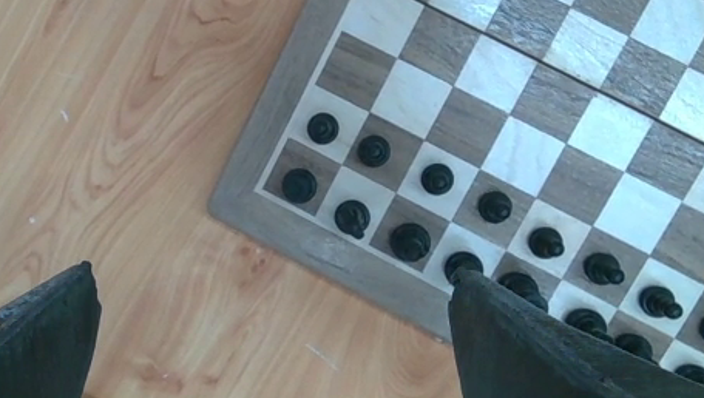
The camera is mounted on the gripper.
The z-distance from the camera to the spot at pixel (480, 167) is 13.4 inches.
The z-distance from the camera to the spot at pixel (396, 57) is 13.2 inches.
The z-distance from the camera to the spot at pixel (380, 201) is 13.4 inches.
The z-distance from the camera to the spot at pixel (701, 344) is 13.5 inches.
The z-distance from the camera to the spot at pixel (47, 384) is 4.3 inches.
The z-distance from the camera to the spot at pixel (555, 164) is 13.3 inches.
